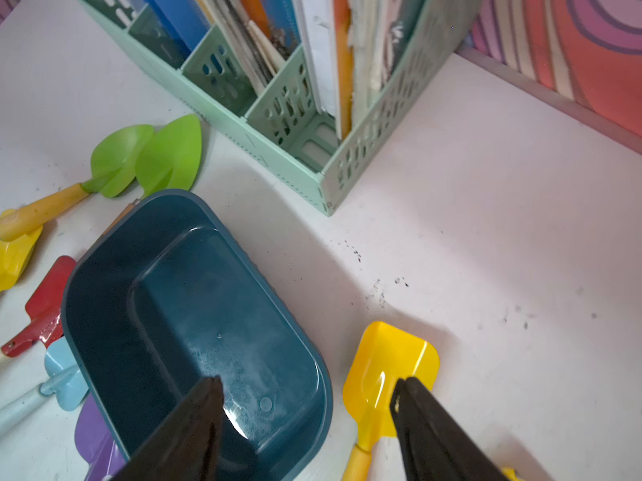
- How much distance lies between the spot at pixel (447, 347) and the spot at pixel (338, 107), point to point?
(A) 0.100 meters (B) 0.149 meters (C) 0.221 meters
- (C) 0.221 meters
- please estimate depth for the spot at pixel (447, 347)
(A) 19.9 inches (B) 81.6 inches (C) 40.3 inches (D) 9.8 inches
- (D) 9.8 inches
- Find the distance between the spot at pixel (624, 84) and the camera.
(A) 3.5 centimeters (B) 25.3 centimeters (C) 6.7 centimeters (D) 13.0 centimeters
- (B) 25.3 centimeters
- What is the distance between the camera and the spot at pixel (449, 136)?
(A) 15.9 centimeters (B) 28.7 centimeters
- (B) 28.7 centimeters
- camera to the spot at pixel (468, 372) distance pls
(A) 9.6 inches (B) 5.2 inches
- (A) 9.6 inches
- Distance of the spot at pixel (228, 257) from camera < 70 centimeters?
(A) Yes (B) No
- (A) Yes
